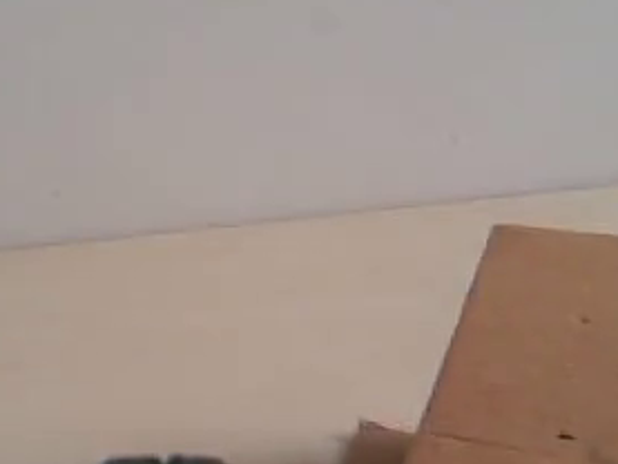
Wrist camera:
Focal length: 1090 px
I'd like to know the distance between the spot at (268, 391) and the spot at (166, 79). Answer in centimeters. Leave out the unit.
22.1
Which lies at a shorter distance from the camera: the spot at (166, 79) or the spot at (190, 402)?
spot at (190, 402)
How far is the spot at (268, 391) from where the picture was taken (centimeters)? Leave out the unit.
53.3
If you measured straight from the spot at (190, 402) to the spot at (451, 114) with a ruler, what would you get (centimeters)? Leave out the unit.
28.1
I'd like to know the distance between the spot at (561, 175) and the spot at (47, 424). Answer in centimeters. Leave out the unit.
39.1
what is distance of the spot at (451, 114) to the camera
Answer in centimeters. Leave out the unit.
70.8
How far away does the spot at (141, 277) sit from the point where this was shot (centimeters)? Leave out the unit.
64.9
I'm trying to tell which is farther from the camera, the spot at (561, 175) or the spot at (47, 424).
spot at (561, 175)
